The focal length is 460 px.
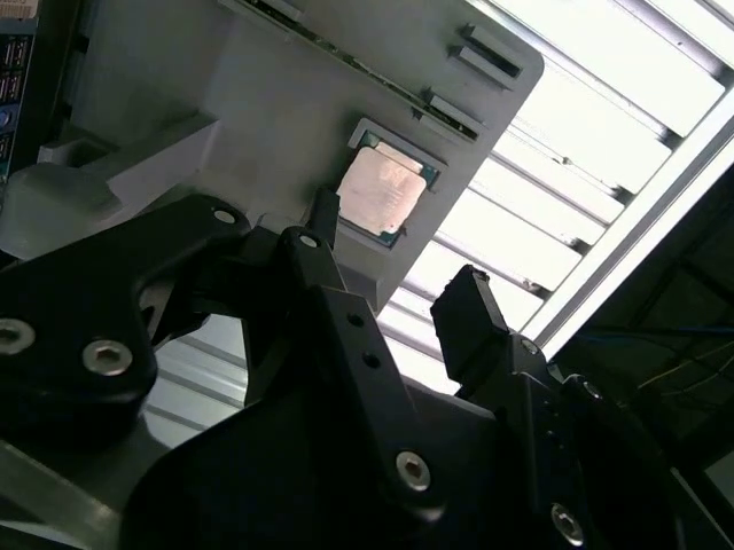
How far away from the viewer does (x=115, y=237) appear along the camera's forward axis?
8.3 cm

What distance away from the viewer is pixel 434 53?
0.238 metres

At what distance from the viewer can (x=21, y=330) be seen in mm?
59

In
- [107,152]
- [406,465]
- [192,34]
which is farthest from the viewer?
[107,152]

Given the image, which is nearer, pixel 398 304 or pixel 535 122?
pixel 535 122

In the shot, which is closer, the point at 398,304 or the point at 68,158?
the point at 68,158

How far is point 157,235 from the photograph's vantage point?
0.090 metres

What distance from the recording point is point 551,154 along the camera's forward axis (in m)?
0.271

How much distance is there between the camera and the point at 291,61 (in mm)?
240

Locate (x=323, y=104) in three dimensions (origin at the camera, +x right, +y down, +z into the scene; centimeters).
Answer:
(-2.3, -9.3, 25.1)

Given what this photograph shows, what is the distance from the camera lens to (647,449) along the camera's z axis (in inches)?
3.82

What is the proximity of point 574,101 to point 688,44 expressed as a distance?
6.3cm

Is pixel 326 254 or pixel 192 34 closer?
pixel 326 254

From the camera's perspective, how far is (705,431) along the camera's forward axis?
4.622ft

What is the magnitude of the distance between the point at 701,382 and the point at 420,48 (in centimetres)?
156.5

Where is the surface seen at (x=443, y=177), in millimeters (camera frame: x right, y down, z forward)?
(44, -54, 257)

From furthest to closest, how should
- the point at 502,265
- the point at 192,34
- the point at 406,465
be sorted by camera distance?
the point at 502,265
the point at 192,34
the point at 406,465

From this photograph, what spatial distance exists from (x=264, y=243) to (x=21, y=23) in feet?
0.665

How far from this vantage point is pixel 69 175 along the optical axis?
139 mm

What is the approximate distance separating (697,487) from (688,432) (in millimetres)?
383

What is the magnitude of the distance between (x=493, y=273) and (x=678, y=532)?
0.234 meters

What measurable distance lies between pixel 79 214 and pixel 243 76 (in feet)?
0.469

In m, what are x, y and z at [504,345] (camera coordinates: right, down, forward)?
(0.038, 0.020, 0.123)
